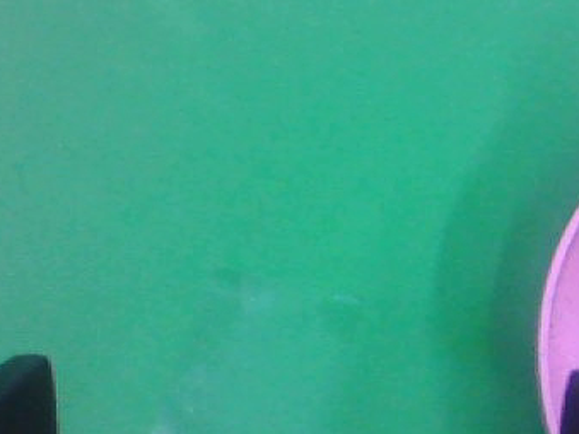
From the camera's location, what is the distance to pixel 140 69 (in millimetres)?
311

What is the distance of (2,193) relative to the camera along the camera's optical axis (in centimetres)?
30.1

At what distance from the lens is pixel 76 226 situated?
301 millimetres

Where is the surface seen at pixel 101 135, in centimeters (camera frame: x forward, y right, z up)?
(30.6, -6.7, 2.9)

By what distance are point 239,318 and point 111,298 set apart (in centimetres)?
4.5

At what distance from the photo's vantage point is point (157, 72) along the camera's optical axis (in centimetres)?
31.1

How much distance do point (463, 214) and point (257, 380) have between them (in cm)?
9.4

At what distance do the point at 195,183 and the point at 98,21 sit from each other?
7.0 centimetres

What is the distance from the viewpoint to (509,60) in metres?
0.32

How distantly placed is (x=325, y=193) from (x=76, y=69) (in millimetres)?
100

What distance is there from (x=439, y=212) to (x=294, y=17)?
0.09 metres

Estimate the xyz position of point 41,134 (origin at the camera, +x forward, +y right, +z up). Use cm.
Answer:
(30.5, -8.7, 2.9)

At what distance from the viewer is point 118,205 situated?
30.2 centimetres

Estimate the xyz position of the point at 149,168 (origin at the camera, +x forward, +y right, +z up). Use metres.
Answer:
(0.305, -0.050, 0.017)

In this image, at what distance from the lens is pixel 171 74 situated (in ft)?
1.02

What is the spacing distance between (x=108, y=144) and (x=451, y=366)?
14.4 centimetres

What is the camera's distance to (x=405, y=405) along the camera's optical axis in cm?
29.4

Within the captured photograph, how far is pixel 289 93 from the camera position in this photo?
31.2 centimetres
